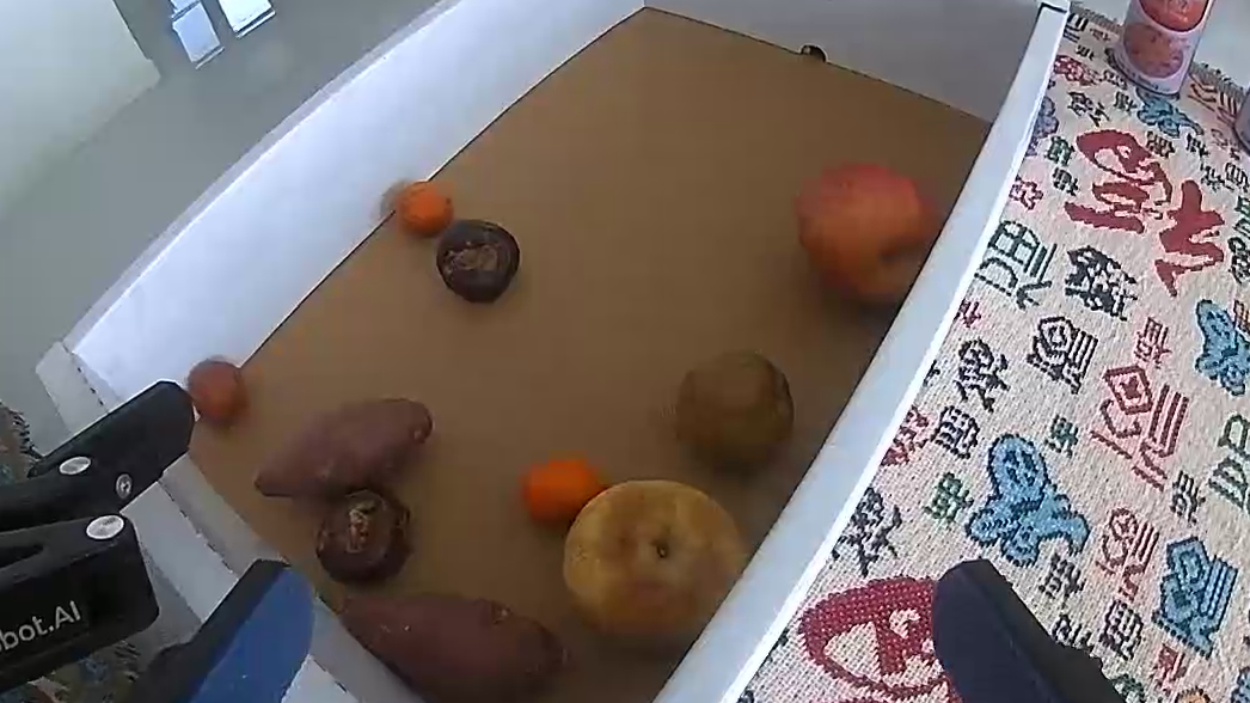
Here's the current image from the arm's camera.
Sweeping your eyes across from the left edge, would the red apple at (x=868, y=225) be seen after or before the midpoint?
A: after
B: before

A

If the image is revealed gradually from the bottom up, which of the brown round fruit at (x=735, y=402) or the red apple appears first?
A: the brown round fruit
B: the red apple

A

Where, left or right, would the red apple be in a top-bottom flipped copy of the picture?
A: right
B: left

A

